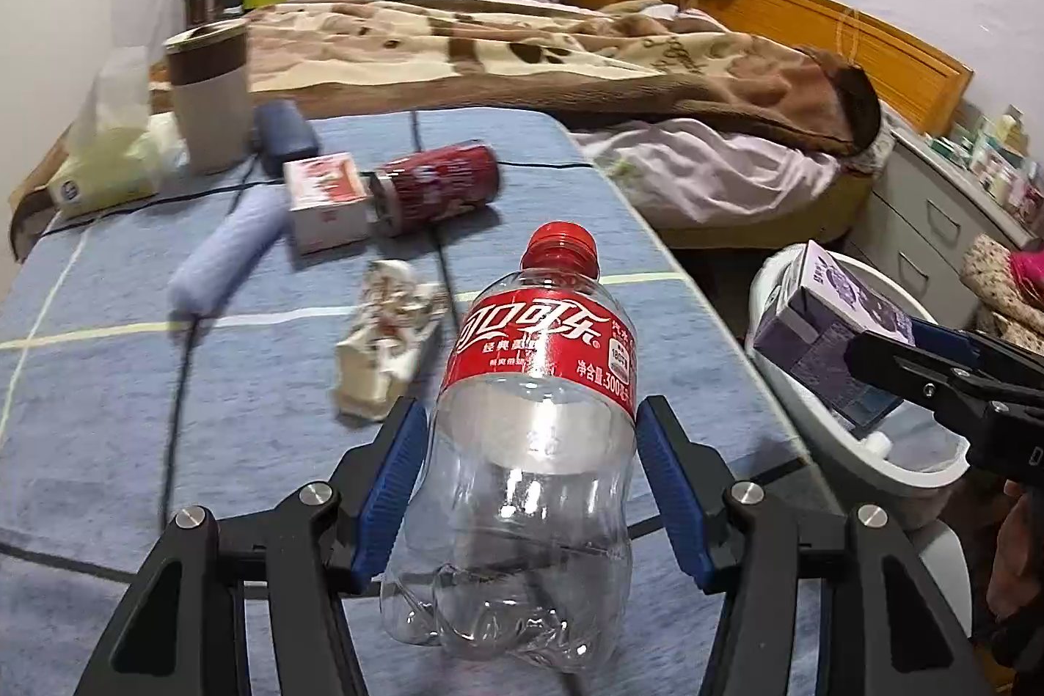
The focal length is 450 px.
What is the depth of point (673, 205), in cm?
65.3
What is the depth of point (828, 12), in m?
1.098
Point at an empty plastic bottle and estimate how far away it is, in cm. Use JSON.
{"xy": [532, 434], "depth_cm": 10.3}
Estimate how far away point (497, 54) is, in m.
0.850
